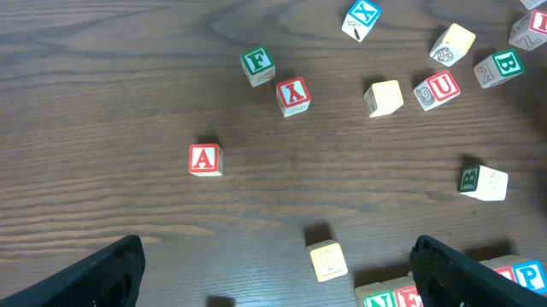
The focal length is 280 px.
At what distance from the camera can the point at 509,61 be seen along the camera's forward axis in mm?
311

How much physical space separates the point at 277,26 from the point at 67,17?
10.69 inches

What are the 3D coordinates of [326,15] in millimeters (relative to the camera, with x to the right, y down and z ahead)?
(65, -180, 358)

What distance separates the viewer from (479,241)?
12.02 inches

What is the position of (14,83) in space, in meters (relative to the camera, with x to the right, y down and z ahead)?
(-0.319, -0.086, 0.336)

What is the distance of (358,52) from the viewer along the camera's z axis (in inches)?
13.72

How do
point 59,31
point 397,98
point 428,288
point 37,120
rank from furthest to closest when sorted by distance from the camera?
point 59,31 → point 37,120 → point 397,98 → point 428,288

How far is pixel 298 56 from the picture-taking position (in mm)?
346

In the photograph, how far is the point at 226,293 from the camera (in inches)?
11.51

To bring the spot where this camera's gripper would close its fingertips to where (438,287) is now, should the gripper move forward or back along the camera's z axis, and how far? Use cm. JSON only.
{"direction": "back", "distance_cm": 1.8}

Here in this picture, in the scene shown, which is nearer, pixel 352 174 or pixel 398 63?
pixel 352 174

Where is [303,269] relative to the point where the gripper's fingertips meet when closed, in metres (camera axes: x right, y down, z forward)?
(0.031, 0.090, 0.203)

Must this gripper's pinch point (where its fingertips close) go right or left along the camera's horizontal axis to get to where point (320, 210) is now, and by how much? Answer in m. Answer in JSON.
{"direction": "right", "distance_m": 0.052}

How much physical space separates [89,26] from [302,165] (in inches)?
12.73

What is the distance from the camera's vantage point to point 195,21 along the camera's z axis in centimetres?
35.5

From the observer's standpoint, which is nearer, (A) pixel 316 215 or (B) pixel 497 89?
(A) pixel 316 215

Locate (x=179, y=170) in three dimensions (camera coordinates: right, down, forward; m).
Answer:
(-0.109, 0.018, 0.317)

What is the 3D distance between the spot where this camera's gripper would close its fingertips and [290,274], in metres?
0.224

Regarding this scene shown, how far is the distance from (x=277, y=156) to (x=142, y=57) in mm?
210

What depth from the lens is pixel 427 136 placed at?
328 mm

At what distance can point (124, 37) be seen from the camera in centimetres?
34.9

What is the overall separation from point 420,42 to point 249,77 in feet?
0.737

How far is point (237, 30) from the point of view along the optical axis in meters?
0.353

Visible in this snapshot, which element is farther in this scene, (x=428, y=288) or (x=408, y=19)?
(x=408, y=19)

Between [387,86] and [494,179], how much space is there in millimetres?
147

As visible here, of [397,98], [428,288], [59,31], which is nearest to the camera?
[428,288]

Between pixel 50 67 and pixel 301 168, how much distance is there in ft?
1.092
